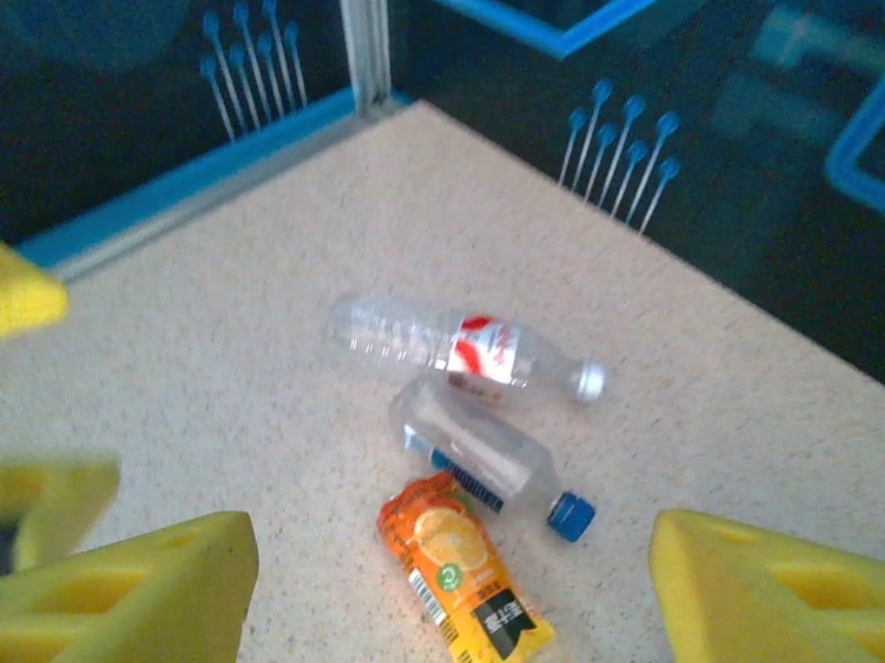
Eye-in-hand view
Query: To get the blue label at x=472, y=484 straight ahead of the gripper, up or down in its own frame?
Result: Down
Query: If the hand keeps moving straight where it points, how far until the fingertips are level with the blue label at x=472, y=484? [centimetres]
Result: About 22.6 cm
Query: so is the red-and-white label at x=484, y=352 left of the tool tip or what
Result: No
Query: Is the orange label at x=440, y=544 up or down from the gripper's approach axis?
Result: Down
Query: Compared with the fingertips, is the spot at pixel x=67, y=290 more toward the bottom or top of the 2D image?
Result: Top
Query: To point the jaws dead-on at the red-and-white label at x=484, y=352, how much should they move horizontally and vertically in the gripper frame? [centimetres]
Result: Right by 2.8 cm and down by 12.3 cm
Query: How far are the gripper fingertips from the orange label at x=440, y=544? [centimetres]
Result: About 26.0 cm
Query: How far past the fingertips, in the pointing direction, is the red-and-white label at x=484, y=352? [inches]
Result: About 11.8 in
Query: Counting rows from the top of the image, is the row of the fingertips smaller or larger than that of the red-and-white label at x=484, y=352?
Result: Larger
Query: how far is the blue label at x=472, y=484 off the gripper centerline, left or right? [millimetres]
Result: Right by 17 mm
